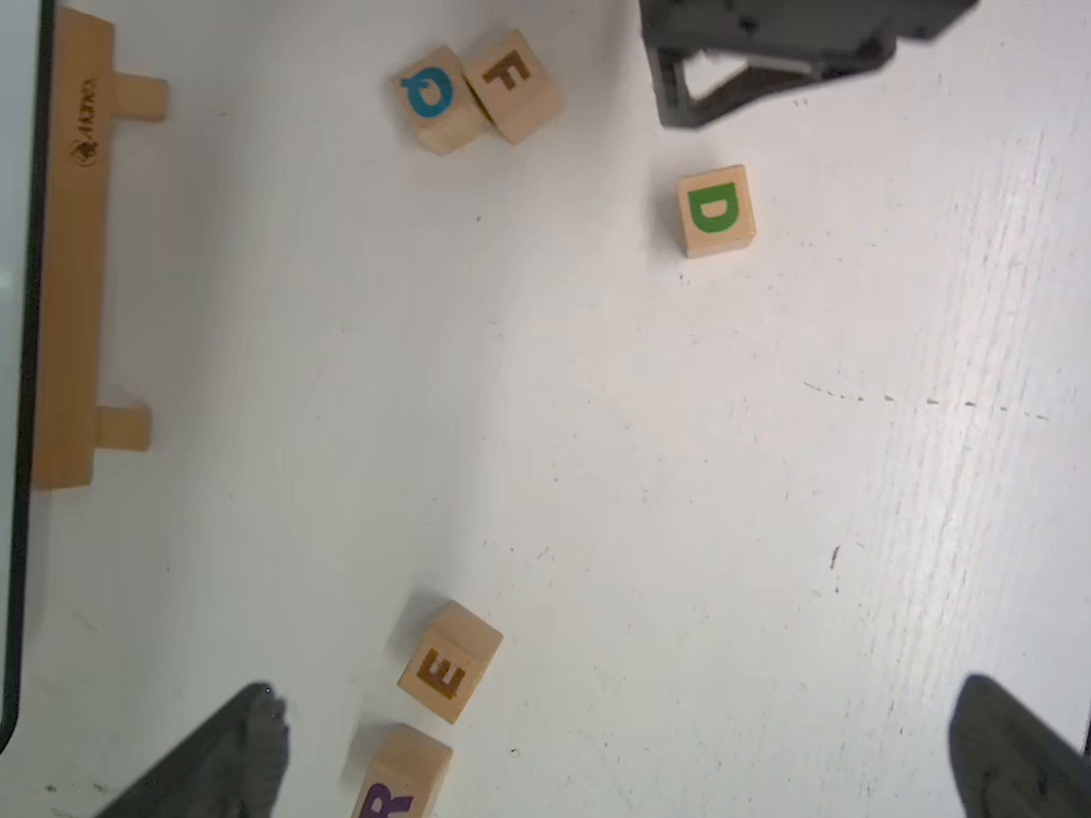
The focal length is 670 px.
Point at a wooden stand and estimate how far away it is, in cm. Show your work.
Location: (97, 94)
Endpoints: (90, 482), (112, 25)
Size in the image = sqrt((112 - 90)**2 + (482 - 25)**2) = 458 px
True size ~ 18.8 cm
Distance = focal length * true size / size in the image = 670 * 18.8 / 458 = 27.5 cm
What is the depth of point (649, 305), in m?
0.31
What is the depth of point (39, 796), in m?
0.34
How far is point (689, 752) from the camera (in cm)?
30.7
